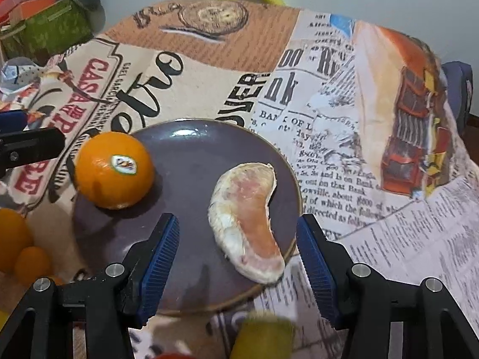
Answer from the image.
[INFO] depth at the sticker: 184 mm
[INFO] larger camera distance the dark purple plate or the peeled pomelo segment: the dark purple plate
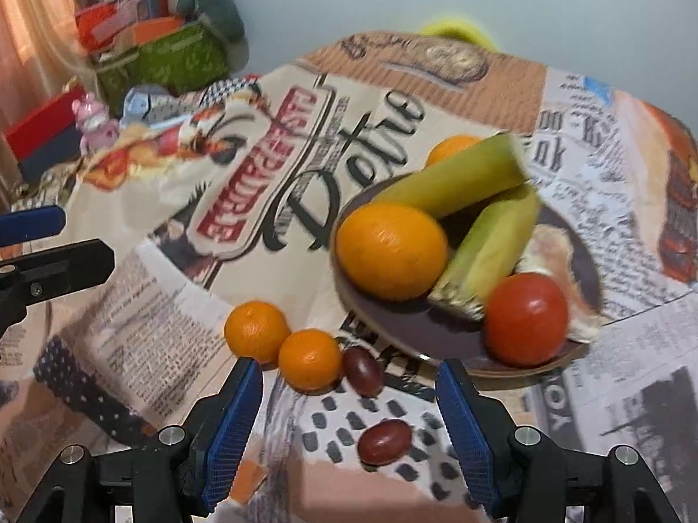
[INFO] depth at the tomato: 156 mm
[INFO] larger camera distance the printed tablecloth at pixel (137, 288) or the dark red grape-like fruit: the printed tablecloth
